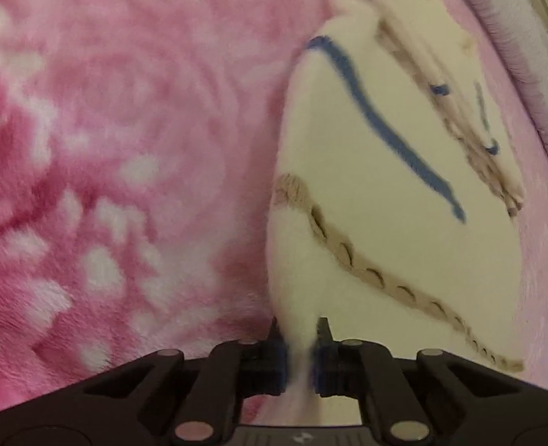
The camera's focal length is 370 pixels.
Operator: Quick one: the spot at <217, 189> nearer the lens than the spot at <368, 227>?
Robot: Yes
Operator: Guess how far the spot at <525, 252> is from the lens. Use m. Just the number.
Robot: 0.574
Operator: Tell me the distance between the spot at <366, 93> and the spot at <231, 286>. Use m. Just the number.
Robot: 0.168
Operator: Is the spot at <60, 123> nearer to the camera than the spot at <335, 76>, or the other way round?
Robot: spot at <60, 123>
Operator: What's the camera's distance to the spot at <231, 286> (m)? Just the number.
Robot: 0.156
